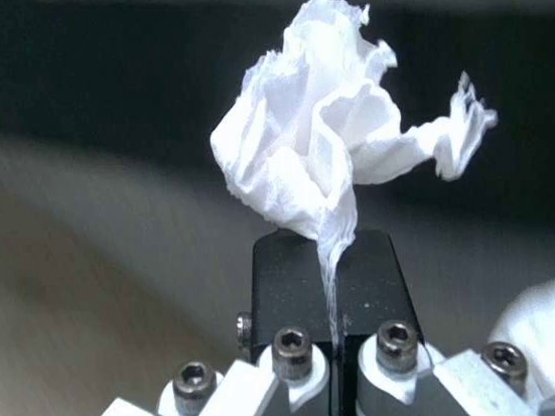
Query: need distance the spot at (223, 87) to the spot at (65, 306)
[cm]
Result: About 38.6 cm apart.
Query: What's the depth of the spot at (385, 14) in this frame in cm?
Result: It's roughly 23.6 cm from the lens.
Query: In this picture, how far from the camera is the spot at (333, 193) in cm?
Result: It's roughly 12.7 cm from the lens.
Query: In this picture, how far from the camera is the spot at (422, 92) in cm?
Result: About 25.9 cm from the camera.
